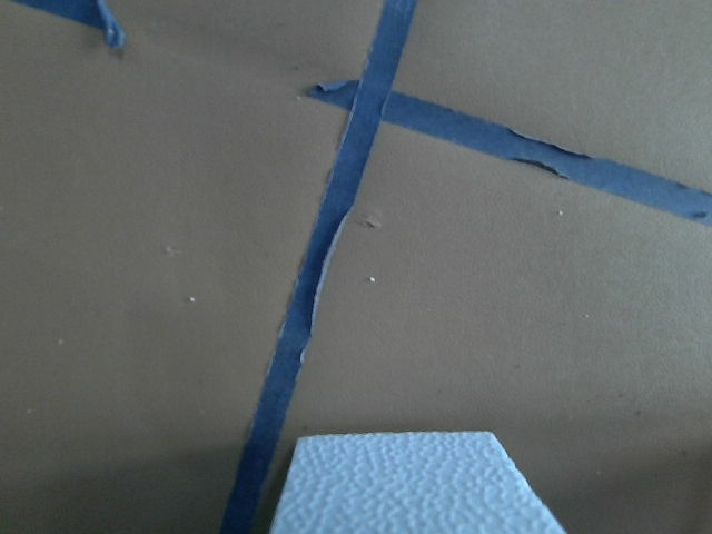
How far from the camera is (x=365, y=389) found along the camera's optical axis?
16.6 cm

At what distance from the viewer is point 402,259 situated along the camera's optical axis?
0.164 meters

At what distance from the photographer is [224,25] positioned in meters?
0.161

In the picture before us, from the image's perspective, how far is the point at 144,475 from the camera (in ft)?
0.543

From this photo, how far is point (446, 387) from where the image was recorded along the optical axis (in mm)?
166

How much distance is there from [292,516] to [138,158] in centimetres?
11.5

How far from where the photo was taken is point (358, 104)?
16.2 centimetres

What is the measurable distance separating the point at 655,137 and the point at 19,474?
0.760 feet

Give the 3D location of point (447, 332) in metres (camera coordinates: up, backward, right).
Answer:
(-0.022, -0.166, 0.029)

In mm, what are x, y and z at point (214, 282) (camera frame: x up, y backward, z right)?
(-5, -164, -46)

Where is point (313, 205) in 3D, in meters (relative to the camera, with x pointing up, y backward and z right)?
(0.019, -0.163, -0.014)

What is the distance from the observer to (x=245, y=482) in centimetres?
16.6

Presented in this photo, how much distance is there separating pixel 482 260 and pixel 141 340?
0.367ft

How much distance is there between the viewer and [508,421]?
0.167m

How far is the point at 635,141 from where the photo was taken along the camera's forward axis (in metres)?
0.164

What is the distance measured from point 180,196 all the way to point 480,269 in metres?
0.098

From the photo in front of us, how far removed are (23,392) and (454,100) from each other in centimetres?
16.6

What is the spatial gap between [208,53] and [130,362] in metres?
0.101
